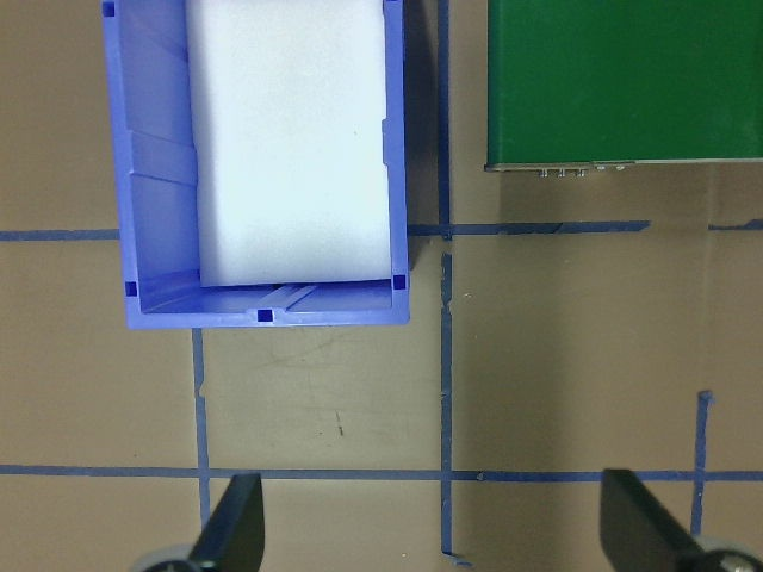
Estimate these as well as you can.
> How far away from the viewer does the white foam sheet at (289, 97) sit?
~476 millimeters
